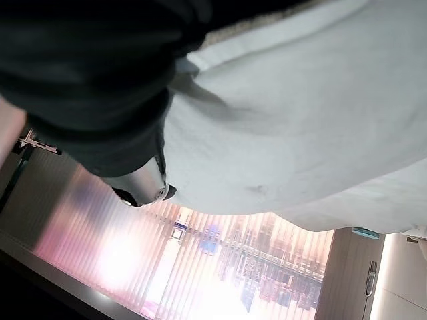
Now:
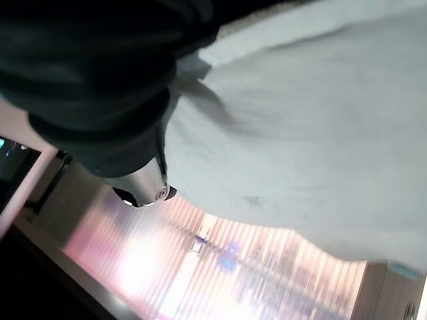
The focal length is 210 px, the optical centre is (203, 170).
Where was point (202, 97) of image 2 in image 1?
moved
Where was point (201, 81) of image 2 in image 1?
moved
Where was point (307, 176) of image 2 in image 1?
[271, 143]
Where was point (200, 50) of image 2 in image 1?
moved
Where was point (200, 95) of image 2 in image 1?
moved
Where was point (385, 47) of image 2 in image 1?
out of view
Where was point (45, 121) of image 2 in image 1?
on the gripper
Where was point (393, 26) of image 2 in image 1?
out of view
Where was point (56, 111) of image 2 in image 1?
on the gripper
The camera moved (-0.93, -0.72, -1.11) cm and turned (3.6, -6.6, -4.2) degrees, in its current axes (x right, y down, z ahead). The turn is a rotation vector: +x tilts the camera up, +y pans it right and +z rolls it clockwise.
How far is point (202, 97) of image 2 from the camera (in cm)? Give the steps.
Match in image 1: it moved, so can't triangulate
Depth ≈ 9.8 cm
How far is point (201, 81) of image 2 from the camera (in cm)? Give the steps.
Match in image 1: it moved, so can't triangulate
Depth ≈ 9.3 cm
